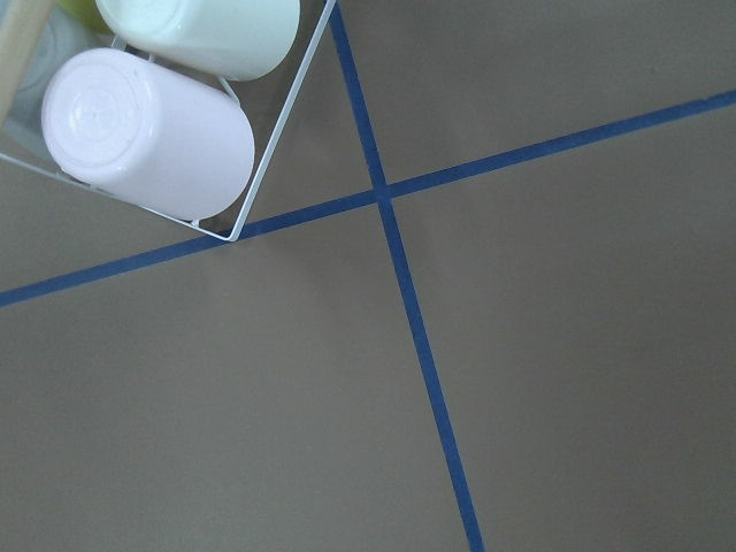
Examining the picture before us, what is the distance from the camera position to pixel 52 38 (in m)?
0.234

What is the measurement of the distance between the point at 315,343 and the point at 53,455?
8.27 inches

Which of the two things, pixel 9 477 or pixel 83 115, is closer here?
pixel 83 115

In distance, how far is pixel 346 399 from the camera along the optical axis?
38.0cm

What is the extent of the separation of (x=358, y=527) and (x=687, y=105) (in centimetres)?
37.5

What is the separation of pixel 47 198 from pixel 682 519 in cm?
50.7

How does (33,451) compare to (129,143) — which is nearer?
(129,143)

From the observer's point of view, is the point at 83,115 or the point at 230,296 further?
the point at 230,296

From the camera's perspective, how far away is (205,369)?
0.385 metres

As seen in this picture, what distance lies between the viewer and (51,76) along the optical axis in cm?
23.6

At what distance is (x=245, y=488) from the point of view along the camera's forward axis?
0.383 metres

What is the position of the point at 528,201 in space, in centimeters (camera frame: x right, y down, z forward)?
(11.2, -5.4, 37.6)

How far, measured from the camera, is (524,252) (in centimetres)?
37.5

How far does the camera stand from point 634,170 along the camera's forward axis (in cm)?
37.2

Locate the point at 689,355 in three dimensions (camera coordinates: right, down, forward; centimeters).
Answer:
(22.2, 5.3, 37.0)

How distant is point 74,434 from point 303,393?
0.561 feet

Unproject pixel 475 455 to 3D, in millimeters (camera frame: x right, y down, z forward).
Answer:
(75, 124, 376)

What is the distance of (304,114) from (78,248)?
0.191 meters

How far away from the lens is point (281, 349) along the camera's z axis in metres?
0.383

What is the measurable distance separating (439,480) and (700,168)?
0.284 meters

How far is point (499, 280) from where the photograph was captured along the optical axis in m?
0.376
